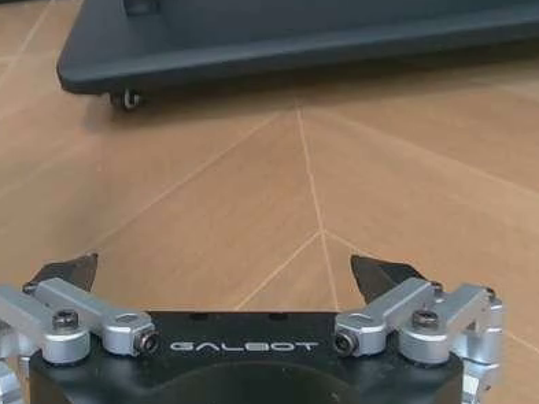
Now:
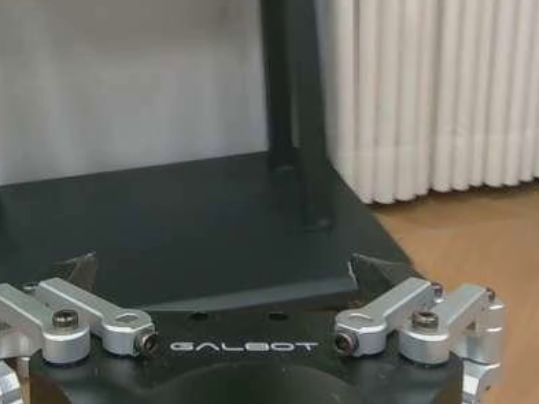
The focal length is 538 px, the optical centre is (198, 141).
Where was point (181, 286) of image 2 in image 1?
[440, 9]
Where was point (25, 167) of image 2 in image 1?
out of view
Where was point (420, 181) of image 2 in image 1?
out of view
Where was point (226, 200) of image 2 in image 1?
out of view
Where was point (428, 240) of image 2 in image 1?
out of view
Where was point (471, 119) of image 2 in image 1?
out of view
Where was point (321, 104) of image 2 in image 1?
out of view
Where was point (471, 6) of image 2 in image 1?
out of view
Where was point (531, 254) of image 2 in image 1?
out of view
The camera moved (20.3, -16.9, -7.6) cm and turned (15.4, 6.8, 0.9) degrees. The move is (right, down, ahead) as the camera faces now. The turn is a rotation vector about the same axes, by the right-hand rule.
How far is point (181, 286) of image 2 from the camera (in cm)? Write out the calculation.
Match in image 1: (440, 9)
Lens distortion: small
Corrected for the turn = (440, 9) rotated by (-15.4, -6.8, -0.9) degrees = (360, 156)
Parallax in x = 360 − 181 = 179 px
Pixels from centre = 360 − 198 = 162 px
Depth = (focal length × move right − pixels from centre × move ahead) ÷ parallax = (538 × 20.3 − 162 × (-7.6)) ÷ 179 = (10921.4 − (-1231.2)) ÷ 179 = 12152.6 ÷ 179 = 67.9 cm
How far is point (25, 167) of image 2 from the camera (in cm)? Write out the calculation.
Match in image 1: out of view, so can't triangulate
Depth by eye ≈ 104.0 cm
